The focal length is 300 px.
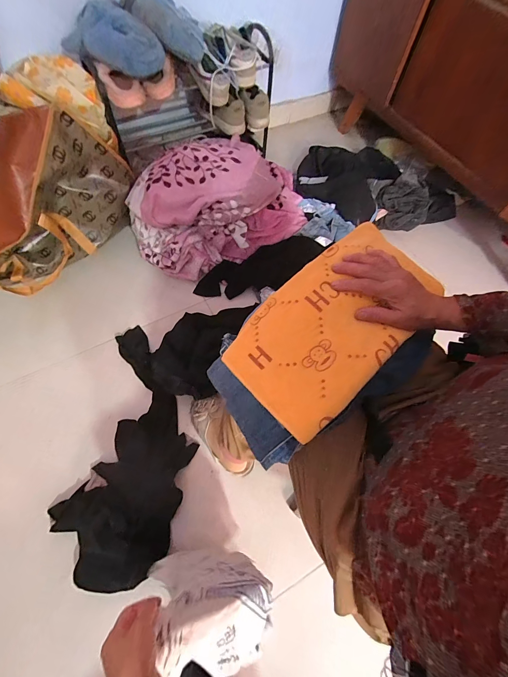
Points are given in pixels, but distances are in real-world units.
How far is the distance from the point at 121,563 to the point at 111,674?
0.32 metres

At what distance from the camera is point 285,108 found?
59.82 inches

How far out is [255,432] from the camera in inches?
18.26

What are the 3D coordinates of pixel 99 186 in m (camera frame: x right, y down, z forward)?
(-0.469, -0.461, 0.912)

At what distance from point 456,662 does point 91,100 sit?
4.307 ft

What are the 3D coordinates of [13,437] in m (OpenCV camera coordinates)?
(-0.677, 0.278, 0.845)

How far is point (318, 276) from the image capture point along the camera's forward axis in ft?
1.50

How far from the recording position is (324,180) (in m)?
1.23

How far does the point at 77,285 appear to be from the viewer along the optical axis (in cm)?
102.4

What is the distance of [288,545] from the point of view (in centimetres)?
74.7

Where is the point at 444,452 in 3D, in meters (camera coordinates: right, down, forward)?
(0.178, 0.107, 0.281)

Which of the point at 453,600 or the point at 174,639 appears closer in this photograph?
the point at 453,600

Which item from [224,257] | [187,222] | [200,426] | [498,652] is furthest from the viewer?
[224,257]

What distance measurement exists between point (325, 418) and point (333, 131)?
156.4cm

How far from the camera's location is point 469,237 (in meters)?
1.22

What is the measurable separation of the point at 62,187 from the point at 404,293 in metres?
0.96

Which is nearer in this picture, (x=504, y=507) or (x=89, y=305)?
(x=504, y=507)

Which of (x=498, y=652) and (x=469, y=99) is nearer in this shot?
(x=498, y=652)

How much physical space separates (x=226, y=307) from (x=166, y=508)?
59.6 cm

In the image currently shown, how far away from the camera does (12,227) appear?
752 mm

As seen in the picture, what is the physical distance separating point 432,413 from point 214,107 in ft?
3.92

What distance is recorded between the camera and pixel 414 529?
26.3 cm

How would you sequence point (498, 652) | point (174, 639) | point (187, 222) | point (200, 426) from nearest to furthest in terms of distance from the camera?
point (498, 652), point (174, 639), point (200, 426), point (187, 222)
